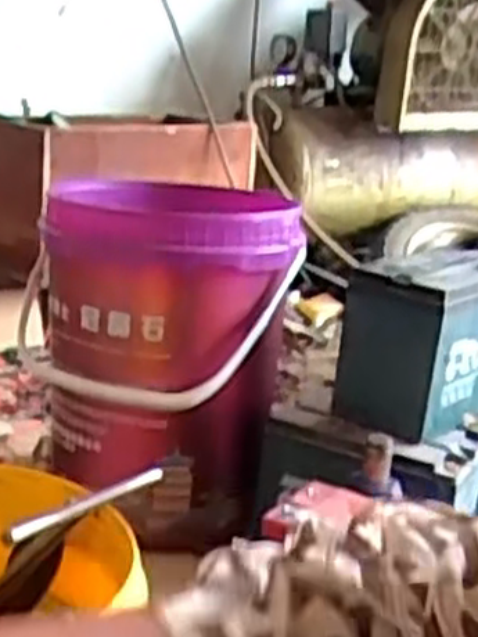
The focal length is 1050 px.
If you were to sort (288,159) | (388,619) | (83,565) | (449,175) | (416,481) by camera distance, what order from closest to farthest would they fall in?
(388,619) < (83,565) < (416,481) < (288,159) < (449,175)

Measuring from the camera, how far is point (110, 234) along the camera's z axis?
108.7 centimetres

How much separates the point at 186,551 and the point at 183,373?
0.210 m

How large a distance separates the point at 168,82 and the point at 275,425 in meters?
1.075

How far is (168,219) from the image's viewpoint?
1098 mm

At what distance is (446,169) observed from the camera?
219.7 cm

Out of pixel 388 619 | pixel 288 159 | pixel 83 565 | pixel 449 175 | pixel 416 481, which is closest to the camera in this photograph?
pixel 388 619

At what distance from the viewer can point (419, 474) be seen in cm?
110.0

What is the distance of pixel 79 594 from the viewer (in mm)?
773

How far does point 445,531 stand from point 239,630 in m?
0.084

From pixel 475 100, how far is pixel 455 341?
3.656ft

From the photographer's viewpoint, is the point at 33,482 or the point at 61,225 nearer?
the point at 33,482

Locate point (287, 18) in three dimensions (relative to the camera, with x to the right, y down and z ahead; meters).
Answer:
(0.105, -0.660, 2.352)

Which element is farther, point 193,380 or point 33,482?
point 193,380

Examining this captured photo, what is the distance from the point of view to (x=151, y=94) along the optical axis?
2085 mm

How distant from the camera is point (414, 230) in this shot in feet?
6.948

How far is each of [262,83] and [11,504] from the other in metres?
1.436

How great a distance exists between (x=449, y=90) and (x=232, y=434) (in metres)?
1.116

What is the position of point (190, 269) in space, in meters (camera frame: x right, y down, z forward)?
(-0.051, -0.051, 1.101)

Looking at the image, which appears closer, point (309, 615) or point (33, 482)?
point (309, 615)

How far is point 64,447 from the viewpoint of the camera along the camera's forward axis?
1.213 metres

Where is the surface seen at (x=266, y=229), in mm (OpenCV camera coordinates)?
(29, -94, 1116)

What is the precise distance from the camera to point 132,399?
112.6cm
